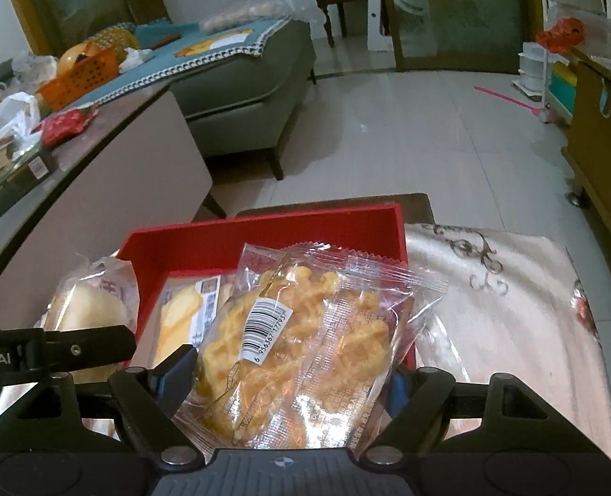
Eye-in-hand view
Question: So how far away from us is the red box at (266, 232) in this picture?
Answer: around 330 mm

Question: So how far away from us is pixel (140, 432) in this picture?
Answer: around 58 mm

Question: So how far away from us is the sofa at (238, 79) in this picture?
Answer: around 745 mm

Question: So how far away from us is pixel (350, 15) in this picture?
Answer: around 2290 mm

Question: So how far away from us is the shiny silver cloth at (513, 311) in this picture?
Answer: around 267 mm

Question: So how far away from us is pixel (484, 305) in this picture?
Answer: around 279 mm

